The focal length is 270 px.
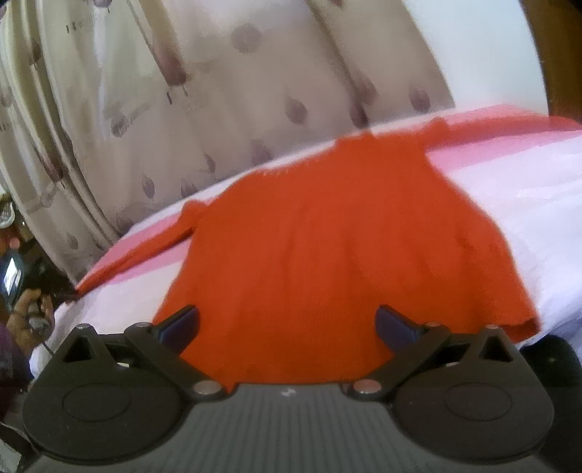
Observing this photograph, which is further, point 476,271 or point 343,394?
point 476,271

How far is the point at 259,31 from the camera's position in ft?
1.63

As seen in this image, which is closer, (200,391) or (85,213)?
(200,391)

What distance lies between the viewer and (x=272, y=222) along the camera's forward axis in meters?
0.34

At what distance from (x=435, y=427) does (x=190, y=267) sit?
0.34 metres

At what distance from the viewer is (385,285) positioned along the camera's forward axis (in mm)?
188

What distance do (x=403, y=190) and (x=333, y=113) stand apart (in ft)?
1.39

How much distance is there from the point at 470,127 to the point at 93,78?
0.96 meters

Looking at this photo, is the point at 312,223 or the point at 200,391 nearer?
the point at 200,391

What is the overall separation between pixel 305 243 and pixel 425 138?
29.5cm

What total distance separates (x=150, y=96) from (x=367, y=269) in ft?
2.40

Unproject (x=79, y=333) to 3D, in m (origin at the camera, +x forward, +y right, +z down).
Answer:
(0.069, -0.073, 0.029)

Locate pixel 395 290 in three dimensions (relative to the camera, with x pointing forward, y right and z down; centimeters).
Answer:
(18.0, 7.3, 3.1)

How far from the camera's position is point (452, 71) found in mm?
500

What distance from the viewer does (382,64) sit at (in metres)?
0.51

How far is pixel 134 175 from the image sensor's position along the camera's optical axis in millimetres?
727

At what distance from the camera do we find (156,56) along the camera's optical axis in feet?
1.54

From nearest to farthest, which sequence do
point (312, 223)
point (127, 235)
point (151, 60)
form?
1. point (312, 223)
2. point (151, 60)
3. point (127, 235)

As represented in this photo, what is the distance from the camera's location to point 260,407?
0.166ft

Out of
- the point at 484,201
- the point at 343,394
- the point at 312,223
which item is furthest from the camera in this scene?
the point at 312,223

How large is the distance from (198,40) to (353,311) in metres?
0.70

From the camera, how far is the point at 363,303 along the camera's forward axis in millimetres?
183

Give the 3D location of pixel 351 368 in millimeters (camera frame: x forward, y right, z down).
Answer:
(148, 36, 72)
